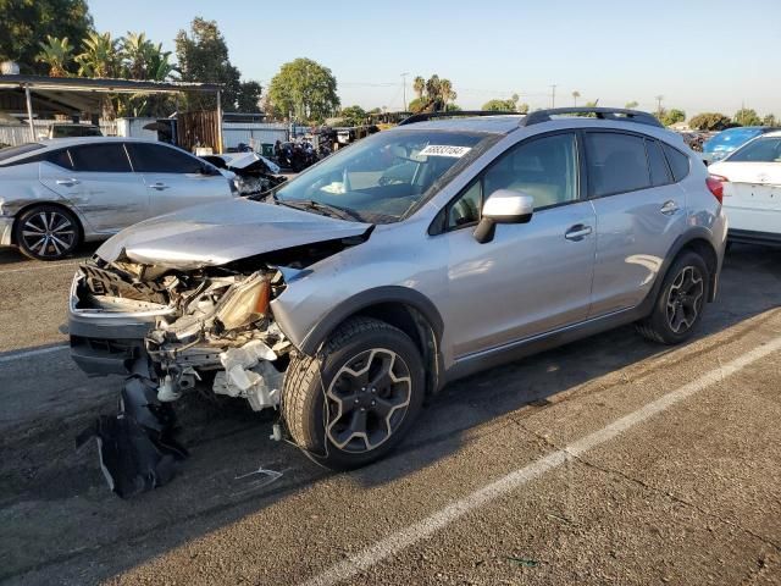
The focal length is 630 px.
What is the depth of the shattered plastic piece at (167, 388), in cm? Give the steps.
Edges: (169, 374), (169, 402)
True size ≈ 13.7 cm
Size in the image = 402 - 374 = 28 px
Depth = focal length * true size / size in the image = 630 * 13.7 / 28 = 308.2 cm
